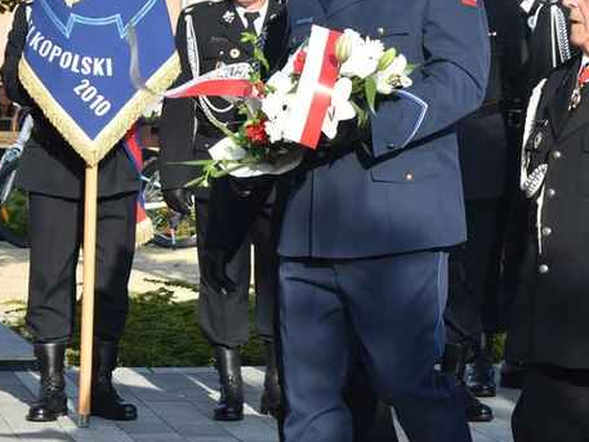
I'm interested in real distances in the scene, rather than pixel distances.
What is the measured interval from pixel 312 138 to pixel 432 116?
39 cm

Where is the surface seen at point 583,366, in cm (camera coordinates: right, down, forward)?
(83, 42, 575)

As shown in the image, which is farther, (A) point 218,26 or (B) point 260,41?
(A) point 218,26

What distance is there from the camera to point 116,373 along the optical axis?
10.9 meters

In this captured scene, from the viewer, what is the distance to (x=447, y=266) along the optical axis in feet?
22.5

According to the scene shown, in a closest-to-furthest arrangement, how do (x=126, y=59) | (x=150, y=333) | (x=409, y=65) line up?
(x=409, y=65), (x=126, y=59), (x=150, y=333)

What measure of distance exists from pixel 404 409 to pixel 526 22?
13.4 ft

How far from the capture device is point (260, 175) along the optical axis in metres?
6.26

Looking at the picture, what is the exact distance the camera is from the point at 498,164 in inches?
388

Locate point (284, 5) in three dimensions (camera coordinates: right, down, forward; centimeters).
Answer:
(-3, -71, 661)

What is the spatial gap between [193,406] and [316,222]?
3.86 meters

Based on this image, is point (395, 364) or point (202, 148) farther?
point (202, 148)

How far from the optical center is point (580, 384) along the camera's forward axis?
5.89 m

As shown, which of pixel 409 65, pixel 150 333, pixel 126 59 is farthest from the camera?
pixel 150 333

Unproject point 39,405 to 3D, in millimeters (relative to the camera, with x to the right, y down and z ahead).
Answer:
(-1186, 857, 9420)

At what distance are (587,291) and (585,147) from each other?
16.7 inches

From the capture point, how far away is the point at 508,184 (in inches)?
392

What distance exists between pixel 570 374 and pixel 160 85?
13.1 ft

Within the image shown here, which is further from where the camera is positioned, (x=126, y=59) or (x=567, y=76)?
(x=126, y=59)

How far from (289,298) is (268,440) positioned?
280 centimetres

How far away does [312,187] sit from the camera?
6.19m

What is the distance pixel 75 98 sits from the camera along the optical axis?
9313 mm

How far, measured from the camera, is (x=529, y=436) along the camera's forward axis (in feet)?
19.4
